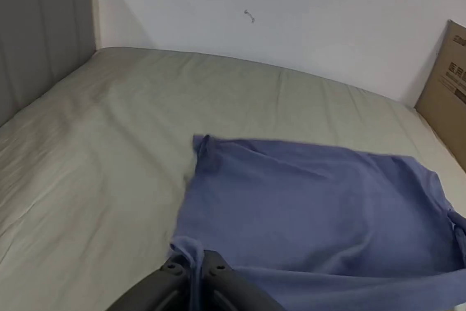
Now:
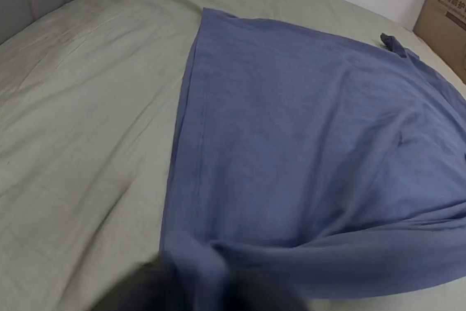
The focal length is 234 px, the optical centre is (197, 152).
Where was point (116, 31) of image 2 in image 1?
[43, 231]
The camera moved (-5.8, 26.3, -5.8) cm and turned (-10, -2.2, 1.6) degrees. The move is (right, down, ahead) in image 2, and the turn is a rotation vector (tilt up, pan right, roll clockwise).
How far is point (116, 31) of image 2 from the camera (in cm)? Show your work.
In image 1: (43, 231)
Lens distortion: too large to triangulate
Depth by eye ~ 33.9 cm
